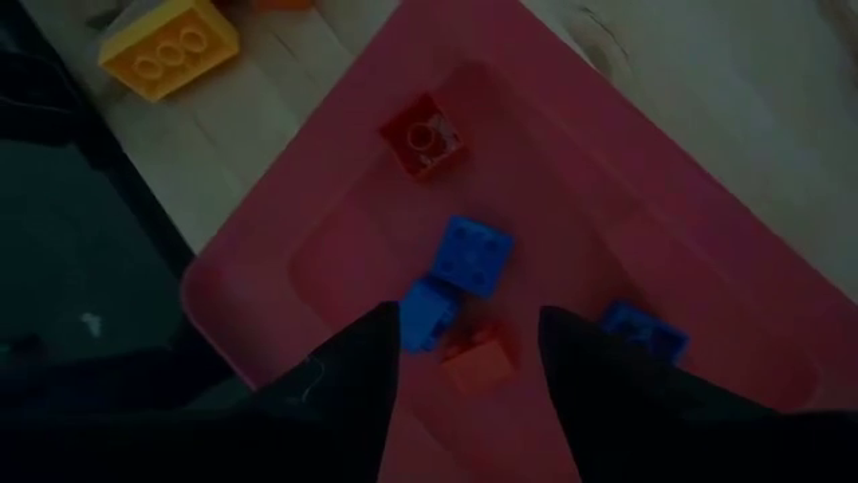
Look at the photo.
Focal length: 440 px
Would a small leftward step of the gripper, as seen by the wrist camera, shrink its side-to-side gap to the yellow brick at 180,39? Yes.
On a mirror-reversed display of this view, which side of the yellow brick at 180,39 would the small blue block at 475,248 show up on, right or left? Left.
